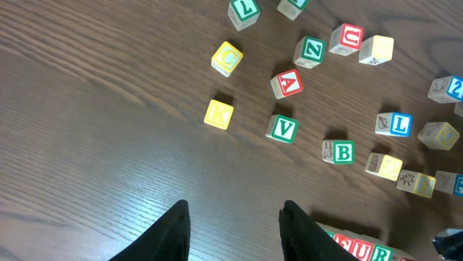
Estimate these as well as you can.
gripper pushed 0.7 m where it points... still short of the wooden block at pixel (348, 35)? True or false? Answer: false
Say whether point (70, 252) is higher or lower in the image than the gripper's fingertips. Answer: lower
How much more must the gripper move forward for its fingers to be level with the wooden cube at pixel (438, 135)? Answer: 22.3 cm
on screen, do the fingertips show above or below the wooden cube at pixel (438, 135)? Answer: below
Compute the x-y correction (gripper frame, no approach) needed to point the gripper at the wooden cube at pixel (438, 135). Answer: right 29.0 cm, down 7.8 cm
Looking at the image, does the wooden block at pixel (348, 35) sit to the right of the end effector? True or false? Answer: true
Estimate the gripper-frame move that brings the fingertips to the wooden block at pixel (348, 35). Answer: right 15.4 cm, up 5.0 cm, forward 26.6 cm
